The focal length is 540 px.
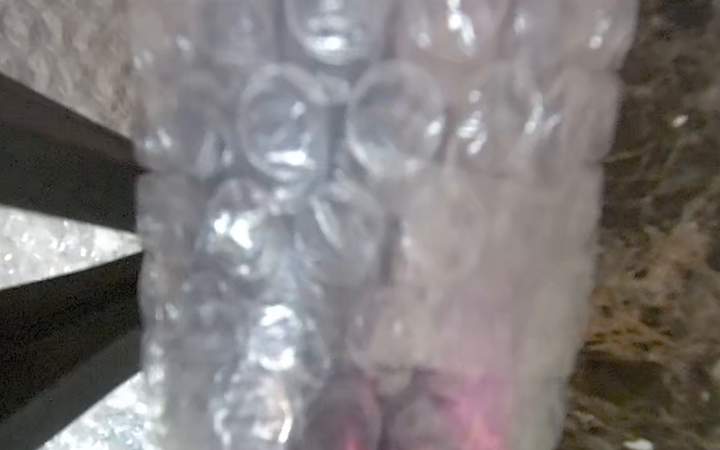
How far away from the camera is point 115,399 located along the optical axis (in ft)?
0.486

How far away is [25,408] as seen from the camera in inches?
3.03

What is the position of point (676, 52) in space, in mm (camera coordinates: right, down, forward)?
(50, -25, 89)

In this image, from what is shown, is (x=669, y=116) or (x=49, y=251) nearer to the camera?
(x=669, y=116)

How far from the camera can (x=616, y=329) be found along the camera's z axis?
3.78 inches

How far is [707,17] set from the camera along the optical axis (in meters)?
0.087

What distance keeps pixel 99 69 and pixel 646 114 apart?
0.391 feet

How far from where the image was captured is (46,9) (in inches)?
5.45

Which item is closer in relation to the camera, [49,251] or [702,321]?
[702,321]

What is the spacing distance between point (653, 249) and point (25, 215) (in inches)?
6.13

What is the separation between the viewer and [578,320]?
96 millimetres

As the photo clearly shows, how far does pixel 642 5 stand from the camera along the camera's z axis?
0.297 ft

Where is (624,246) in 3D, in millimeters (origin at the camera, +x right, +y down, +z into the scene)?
(46, 4, 94)

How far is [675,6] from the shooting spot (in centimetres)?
8.9

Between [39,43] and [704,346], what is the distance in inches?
6.31

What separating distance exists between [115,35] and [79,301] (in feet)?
0.209
